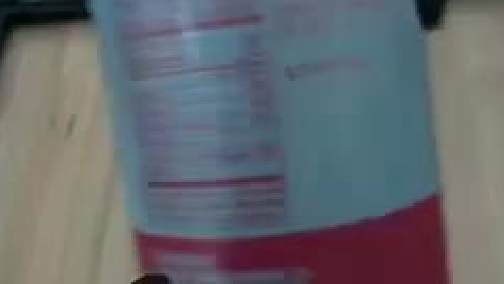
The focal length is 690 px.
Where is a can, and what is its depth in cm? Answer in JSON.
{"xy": [255, 3], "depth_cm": 10.5}
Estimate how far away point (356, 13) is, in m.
0.110
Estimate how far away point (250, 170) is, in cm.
11.1
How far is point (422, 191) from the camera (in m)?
0.121
